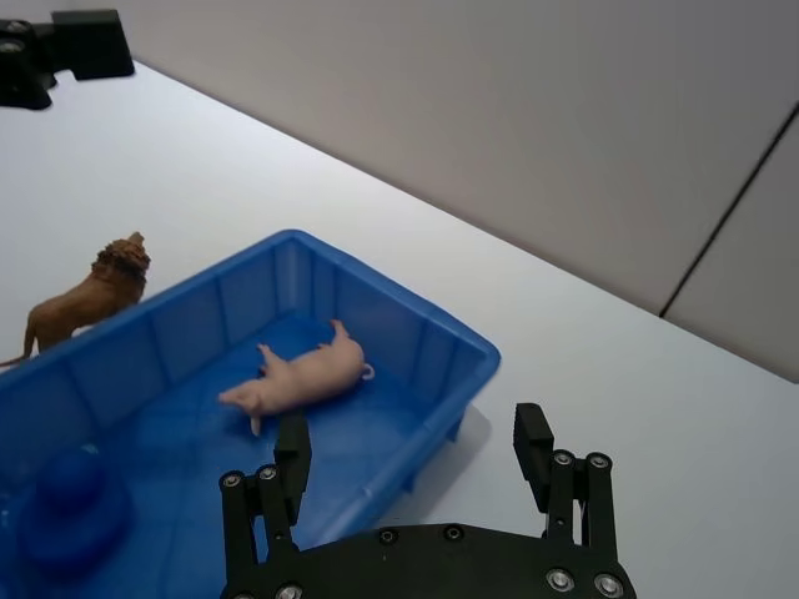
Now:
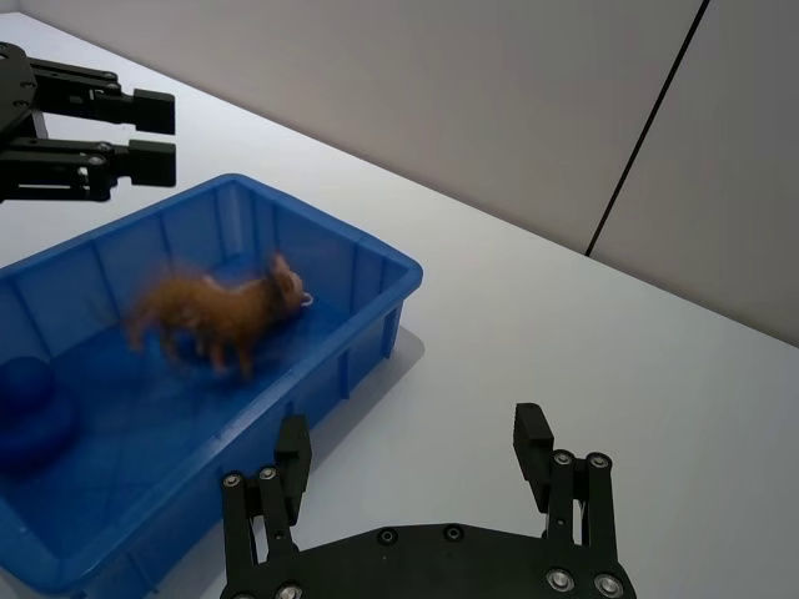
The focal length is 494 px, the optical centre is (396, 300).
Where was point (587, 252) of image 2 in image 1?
[662, 313]
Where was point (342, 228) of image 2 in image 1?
[410, 300]
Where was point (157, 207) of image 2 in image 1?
[214, 272]
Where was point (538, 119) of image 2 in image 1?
[617, 171]
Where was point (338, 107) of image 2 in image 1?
[396, 144]
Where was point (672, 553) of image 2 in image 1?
out of view
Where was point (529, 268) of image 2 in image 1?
[601, 333]
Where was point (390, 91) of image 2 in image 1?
[452, 131]
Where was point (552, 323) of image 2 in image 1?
[628, 401]
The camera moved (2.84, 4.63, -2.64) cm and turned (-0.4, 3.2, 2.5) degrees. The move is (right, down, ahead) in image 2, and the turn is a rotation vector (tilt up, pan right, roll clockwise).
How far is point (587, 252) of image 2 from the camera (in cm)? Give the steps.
Same point in image 1: (662, 313)
Lens distortion: small
Without the rotation = (662, 313) rotated by (0.4, -3.2, -2.5) degrees = (628, 299)
Disparity in y = 299 - 252 = 47 px
Pixels from centre = 299 - 300 = -1 px
Depth = (focal length · move down - pixels from centre · move ahead) / disparity = (494 · 4.63 - (-1) · (-2.64)) / 47 = (2287.22 - 2.64) / 47 = 2284.58 / 47 = 48.6 cm
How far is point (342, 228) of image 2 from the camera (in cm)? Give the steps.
Same point in image 1: (410, 300)
Lens distortion: small
Without the rotation = (410, 300) rotated by (0.4, -3.2, -2.5) degrees = (382, 297)
Disparity in y = 297 - 228 = 69 px
Pixels from centre = 297 - 300 = -3 px
Depth = (focal length · move down - pixels from centre · move ahead) / disparity = (494 · 4.63 - (-3) · (-2.64)) / 69 = (2287.22 - 7.92) / 69 = 2279.3 / 69 = 33.0 cm
